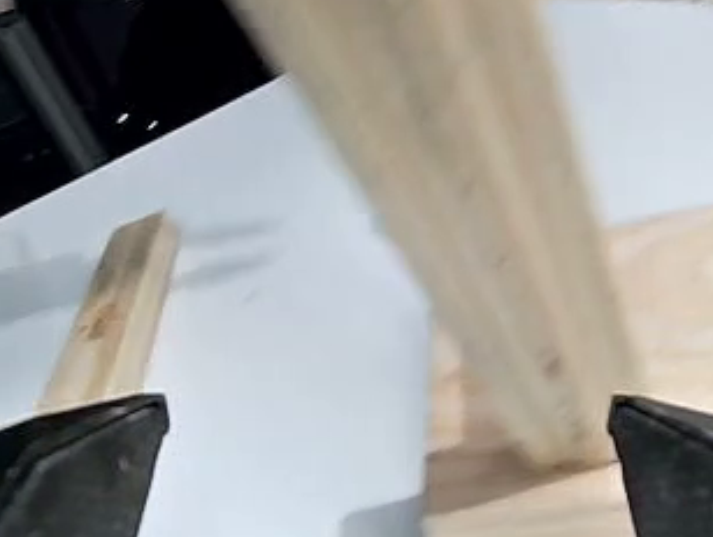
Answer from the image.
Ranking pixel (x=470, y=521) and pixel (x=84, y=308) by depth, the farther comes out as pixel (x=84, y=308).
The camera sees pixel (x=572, y=461) at a depth of 19 cm.
Of pixel (x=149, y=359) and pixel (x=112, y=470), the shallower in depth is pixel (x=112, y=470).
In camera coordinates, pixel (x=163, y=345) has a depth of 36 cm.
The photo places pixel (x=149, y=345) at a depth of 36 cm.
